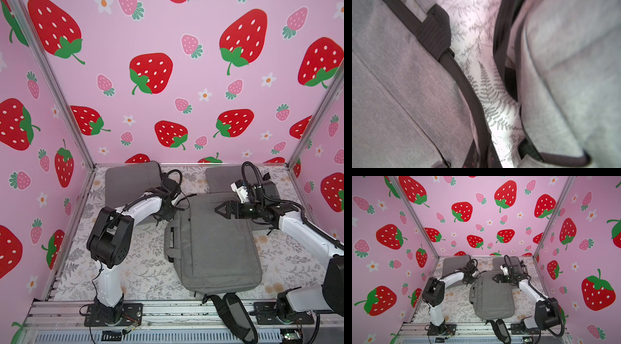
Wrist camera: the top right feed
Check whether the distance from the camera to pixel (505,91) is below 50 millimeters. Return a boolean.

false

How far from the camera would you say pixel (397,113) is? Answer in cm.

Pixel (397,113) has a depth from the camera of 13.1 centimeters.

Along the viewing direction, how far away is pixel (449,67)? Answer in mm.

The depth of pixel (449,67) is 112 millimeters.

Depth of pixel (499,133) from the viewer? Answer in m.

The distance between the lens and pixel (499,133) is 0.129 meters.

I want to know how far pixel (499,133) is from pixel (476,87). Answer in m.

The distance from pixel (499,133) to pixel (476,87) is 0.067 meters.

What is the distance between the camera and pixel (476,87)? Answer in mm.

Pixel (476,87) is at a depth of 125 millimeters.

